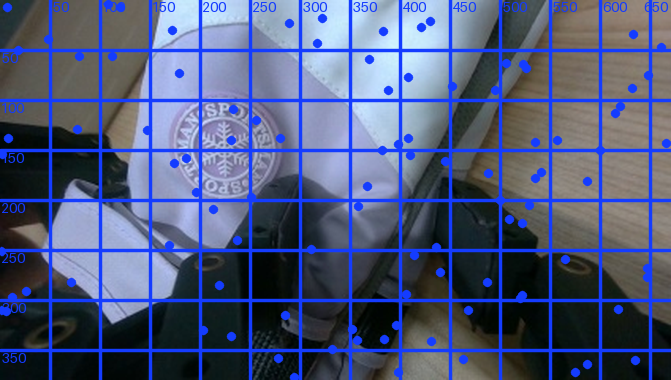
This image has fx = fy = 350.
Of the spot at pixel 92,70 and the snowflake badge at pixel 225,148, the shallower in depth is the snowflake badge at pixel 225,148.
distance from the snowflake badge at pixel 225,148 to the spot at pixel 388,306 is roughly 2.5 inches
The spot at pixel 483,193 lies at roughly 3.3 inches from the camera.
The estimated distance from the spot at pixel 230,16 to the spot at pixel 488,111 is 3.0 inches.
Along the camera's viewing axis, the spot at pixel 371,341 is 3.6 inches out.
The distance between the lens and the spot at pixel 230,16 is 3.7 inches.
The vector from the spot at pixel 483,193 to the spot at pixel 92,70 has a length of 11.3 inches.
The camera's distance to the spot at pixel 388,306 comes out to 3.6 inches.
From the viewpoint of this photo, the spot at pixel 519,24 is 3.6 inches away.
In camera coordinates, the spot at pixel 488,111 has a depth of 3.8 inches.
